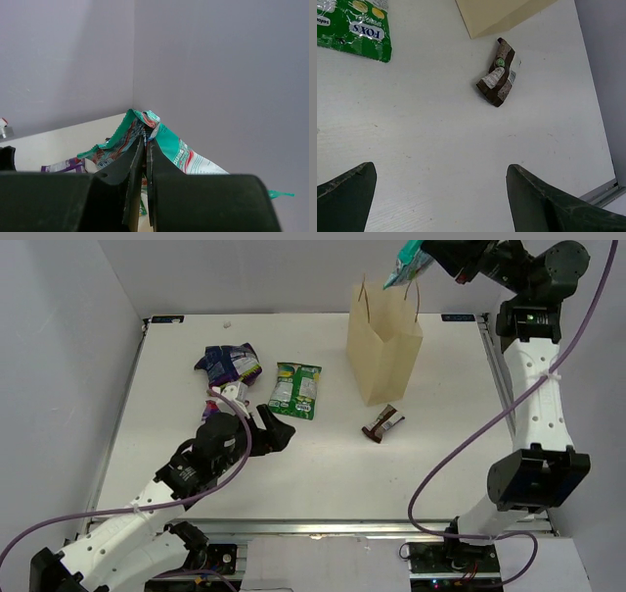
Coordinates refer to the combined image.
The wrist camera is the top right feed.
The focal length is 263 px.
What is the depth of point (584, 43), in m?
0.705
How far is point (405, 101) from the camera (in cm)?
34.7
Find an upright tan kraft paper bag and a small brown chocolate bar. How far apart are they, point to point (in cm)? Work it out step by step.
Upright tan kraft paper bag: at (507, 0), depth ≈ 35.2 cm
Small brown chocolate bar: at (500, 80), depth ≈ 41.7 cm
Offset across the image ≈ 9.4 cm
Depth offset = 41.7 - 35.2 = 6.5 cm
Total distance = √(offset across the image² + depth offset²) = √(9.4² + 6.5²) = 11.4 cm
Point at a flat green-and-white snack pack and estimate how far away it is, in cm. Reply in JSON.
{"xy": [328, 7], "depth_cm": 28.4}
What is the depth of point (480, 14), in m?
0.391
